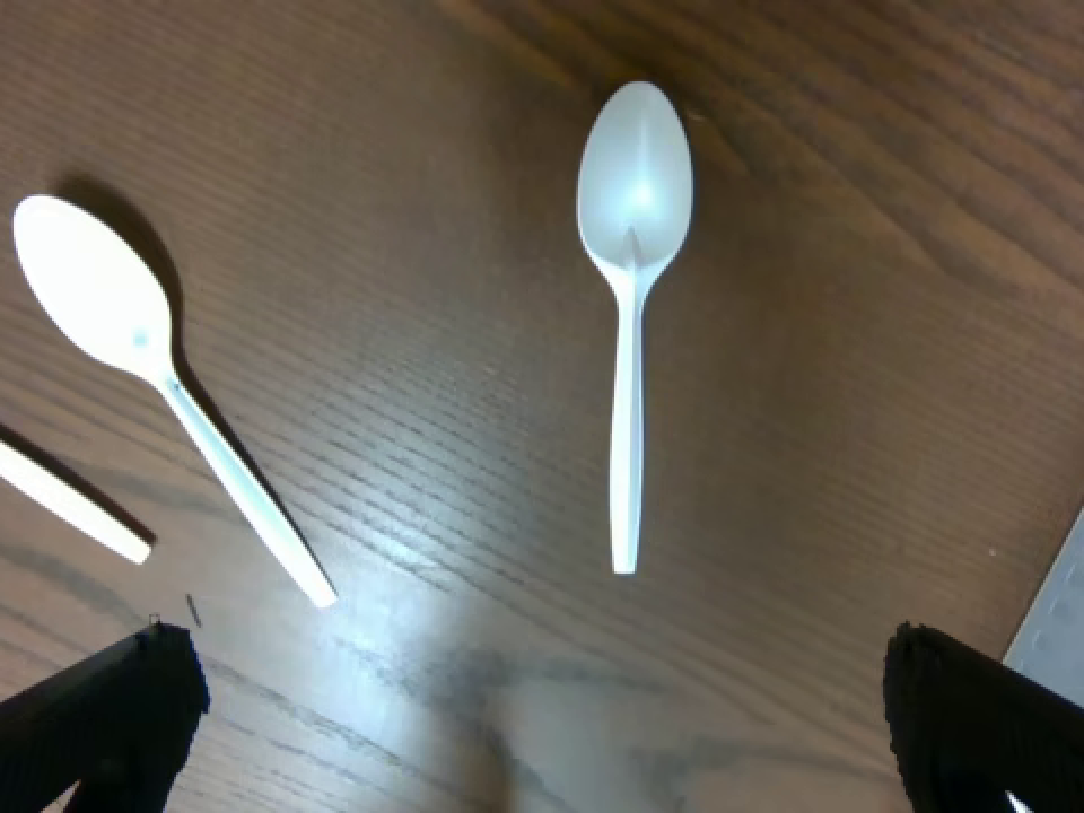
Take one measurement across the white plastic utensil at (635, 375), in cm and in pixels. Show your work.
Physical span ≈ 16.8 cm
Edges: (635, 82), (635, 567)
Apparent span = 567 - 82 = 485 px
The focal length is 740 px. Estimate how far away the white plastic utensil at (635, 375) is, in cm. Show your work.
Distance = focal length * physical span / apparent span = 740 * 16.8 / 485 = 25.6 cm
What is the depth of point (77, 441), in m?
0.264
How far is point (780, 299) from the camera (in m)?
0.256
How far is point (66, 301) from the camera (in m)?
0.244
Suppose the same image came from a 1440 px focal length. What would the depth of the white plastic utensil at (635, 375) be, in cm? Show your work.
Distance = focal length * physical span / apparent span = 1440 * 16.8 / 485 = 49.9 cm
